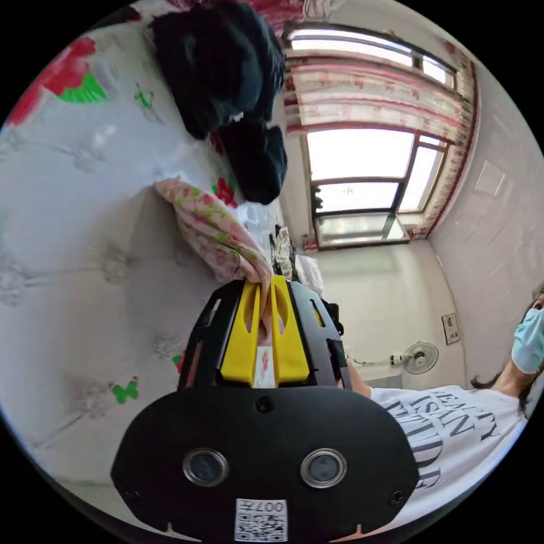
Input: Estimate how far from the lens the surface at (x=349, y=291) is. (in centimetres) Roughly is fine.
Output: 265
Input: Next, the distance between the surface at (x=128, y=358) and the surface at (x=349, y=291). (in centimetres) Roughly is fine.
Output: 293
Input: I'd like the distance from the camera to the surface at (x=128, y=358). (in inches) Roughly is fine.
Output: 6
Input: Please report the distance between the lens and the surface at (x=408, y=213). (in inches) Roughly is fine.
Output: 103
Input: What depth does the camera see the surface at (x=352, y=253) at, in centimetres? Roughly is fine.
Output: 292
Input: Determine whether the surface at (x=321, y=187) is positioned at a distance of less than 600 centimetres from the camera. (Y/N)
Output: Y
